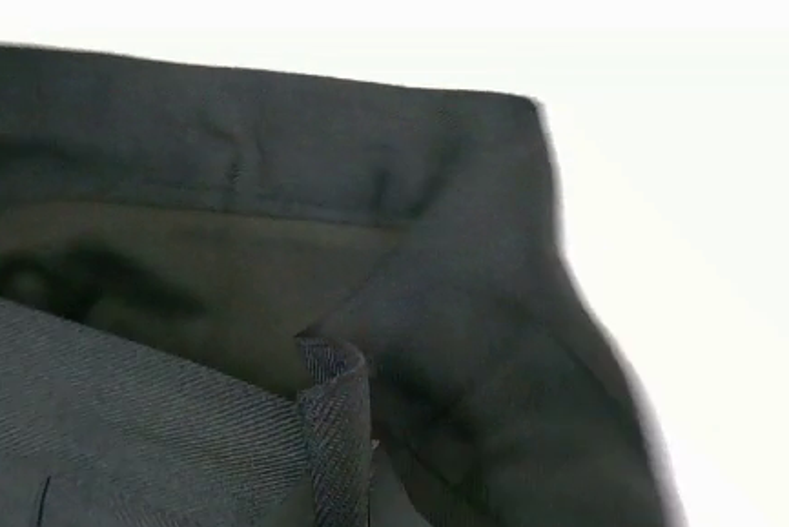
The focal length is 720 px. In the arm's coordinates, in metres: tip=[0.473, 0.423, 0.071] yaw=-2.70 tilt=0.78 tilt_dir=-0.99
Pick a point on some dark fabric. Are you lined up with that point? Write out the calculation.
Dark fabric: at (24, 174)
Spot straight below the gripper: (381, 424)
Error right in the image ≈ -0.098 m
Error up in the image ≈ 0.064 m
Image right, in the arm's axes = (cos(yaw), sin(yaw)) = (cos(-2.70), sin(-2.70)) = (-0.904, -0.427)
Image up, in the arm's axes = (-sin(yaw), cos(yaw)) = (0.427, -0.904)
Move = error right * image right + error up * image up = -0.098 * (-0.904, -0.427) + 0.064 * (0.427, -0.904) = (0.116, -0.016) m
New position = tip + move = (0.473, 0.423) + (0.116, -0.016) = (0.589, 0.407) m
Distance to move = sqrt(0.116^2 + (-0.016)^2) = 0.117 m
Lined up (within 0.02 m)? 0.117 >= 0.02, so no
